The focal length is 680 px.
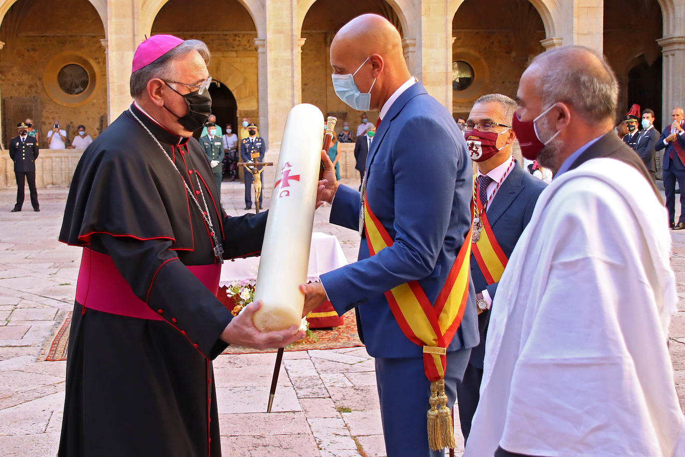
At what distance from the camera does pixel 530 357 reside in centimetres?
145

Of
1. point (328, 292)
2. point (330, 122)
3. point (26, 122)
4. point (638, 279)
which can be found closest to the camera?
point (638, 279)

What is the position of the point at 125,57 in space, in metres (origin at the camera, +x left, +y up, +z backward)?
(5.35, 4.23, -16.78)

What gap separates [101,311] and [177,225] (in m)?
0.36

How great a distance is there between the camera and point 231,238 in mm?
2602

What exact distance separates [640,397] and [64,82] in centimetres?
2390

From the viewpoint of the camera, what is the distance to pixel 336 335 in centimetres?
567

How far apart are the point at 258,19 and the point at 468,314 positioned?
15868 mm

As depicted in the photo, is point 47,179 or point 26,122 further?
point 47,179

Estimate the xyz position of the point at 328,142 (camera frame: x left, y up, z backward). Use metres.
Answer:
(0.05, 0.31, -2.49)

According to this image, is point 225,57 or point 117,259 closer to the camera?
point 117,259

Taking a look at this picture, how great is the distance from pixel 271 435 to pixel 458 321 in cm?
175

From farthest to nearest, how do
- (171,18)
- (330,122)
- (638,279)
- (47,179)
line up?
1. (171,18)
2. (47,179)
3. (330,122)
4. (638,279)

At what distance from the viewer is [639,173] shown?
150cm

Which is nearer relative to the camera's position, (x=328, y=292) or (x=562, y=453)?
(x=562, y=453)

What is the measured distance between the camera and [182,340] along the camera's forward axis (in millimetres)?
2223

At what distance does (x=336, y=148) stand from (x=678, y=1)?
10.3 metres

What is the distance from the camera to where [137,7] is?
16.8 meters

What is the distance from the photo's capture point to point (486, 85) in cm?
2400

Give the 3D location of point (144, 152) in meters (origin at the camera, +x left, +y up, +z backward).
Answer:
(0.64, 0.24, -2.19)

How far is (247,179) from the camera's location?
45.7ft

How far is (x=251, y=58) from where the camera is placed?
907 inches

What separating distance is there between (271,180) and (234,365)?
469 inches
